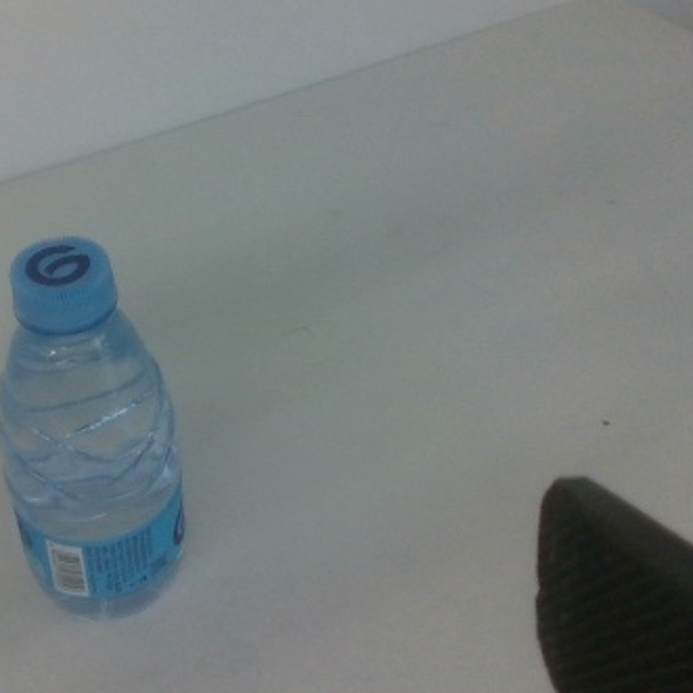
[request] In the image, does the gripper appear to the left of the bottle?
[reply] no
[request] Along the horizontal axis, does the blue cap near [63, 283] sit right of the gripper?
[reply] no
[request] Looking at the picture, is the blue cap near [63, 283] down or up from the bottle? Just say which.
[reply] up
